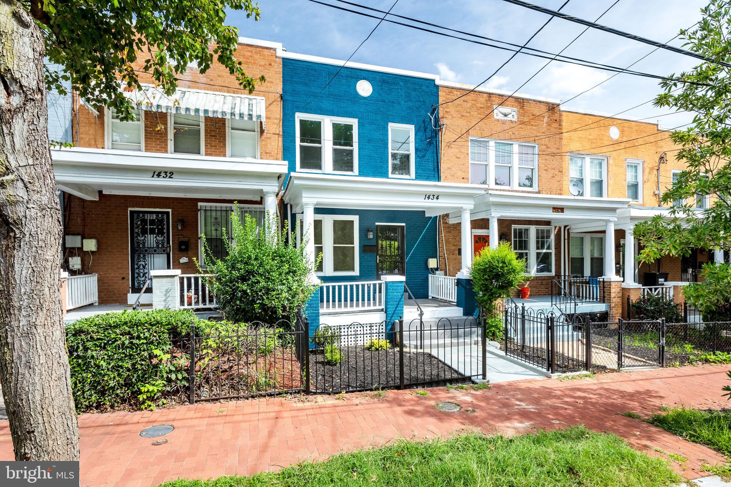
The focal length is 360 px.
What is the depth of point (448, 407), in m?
5.496
